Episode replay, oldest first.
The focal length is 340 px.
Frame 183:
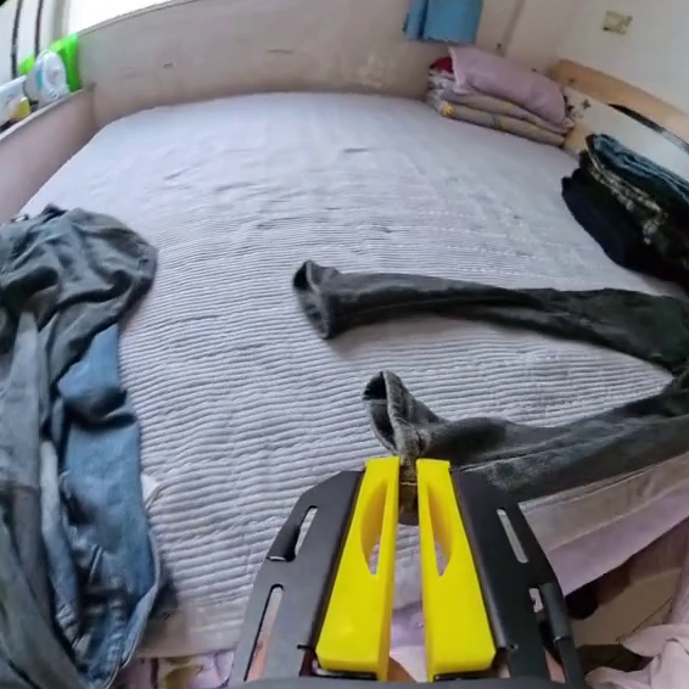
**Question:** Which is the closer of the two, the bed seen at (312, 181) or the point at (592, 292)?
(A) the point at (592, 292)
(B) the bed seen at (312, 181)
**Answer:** (A)

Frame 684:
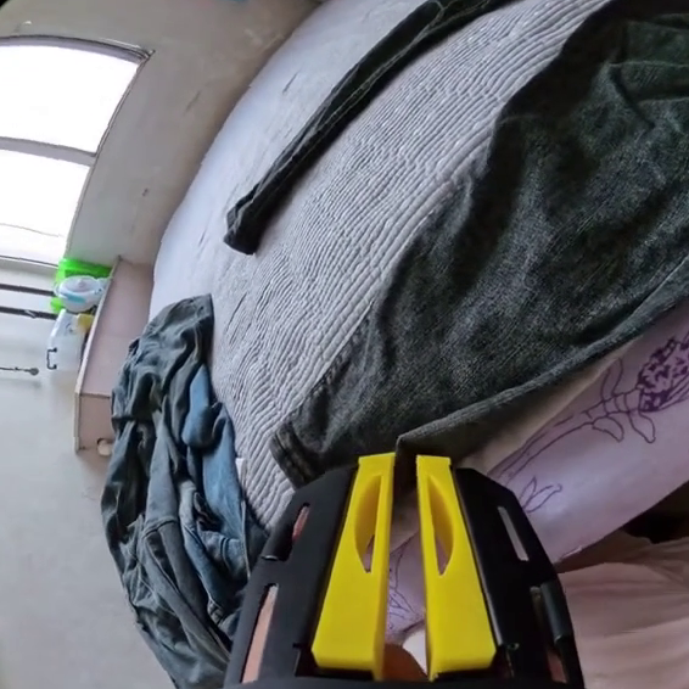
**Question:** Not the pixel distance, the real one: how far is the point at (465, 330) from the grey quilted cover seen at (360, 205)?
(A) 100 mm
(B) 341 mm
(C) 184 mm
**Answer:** (C)

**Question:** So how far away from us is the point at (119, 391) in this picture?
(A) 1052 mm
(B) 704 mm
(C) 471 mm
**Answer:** (B)

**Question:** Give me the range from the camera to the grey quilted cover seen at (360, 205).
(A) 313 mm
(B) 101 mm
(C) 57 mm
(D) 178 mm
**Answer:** (A)

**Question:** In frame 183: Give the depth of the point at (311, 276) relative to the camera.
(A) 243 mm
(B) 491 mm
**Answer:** (B)

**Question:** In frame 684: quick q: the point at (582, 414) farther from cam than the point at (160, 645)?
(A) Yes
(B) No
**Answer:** (B)

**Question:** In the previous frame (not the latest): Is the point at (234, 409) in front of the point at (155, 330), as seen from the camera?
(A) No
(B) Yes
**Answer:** (B)

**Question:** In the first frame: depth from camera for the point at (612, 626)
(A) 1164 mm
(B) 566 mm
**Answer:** (B)

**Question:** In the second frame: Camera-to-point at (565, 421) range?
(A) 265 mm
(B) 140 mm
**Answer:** (B)

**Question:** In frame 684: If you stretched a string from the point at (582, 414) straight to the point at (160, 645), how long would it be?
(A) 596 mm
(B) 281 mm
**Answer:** (A)

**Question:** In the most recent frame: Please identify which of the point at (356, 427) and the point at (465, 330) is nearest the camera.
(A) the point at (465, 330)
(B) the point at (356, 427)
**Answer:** (A)

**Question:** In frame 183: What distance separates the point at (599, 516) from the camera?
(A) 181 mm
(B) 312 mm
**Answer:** (B)

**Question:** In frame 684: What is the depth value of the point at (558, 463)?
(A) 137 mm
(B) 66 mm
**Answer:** (A)

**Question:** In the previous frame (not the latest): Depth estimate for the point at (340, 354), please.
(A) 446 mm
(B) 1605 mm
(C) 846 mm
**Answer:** (A)

